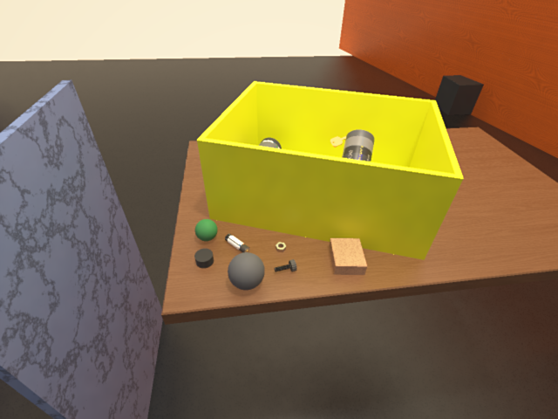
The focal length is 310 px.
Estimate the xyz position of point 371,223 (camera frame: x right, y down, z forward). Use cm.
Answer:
(15.5, 2.4, 52.0)

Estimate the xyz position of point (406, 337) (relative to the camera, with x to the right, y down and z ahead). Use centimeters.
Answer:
(53.2, 53.2, 129.8)

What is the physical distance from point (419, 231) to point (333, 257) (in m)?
0.145

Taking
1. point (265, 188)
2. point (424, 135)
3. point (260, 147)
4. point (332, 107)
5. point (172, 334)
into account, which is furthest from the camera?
point (172, 334)

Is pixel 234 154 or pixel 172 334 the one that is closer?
pixel 234 154

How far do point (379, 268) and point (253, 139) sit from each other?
0.434 meters

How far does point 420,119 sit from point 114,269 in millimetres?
881

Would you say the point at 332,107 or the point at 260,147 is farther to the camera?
the point at 332,107

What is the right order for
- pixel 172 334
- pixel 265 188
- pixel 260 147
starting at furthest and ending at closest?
pixel 172 334 → pixel 265 188 → pixel 260 147

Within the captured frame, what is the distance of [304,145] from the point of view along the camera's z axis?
786 millimetres

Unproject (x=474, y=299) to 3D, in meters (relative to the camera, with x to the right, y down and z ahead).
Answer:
(0.908, 0.419, 1.445)

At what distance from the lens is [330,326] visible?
1.327m

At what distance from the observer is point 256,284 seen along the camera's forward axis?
463mm

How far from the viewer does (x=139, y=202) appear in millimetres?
1936

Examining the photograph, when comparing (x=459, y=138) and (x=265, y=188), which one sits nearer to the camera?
(x=265, y=188)

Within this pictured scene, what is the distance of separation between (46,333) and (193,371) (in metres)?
0.728

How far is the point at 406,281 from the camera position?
505mm

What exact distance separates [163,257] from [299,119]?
1.166 metres

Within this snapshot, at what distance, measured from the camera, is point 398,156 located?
743 mm

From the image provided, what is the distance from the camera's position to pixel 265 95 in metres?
0.730

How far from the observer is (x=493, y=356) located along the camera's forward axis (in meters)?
1.243

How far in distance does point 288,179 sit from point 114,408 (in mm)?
790

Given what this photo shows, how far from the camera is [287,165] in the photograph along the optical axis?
0.489m
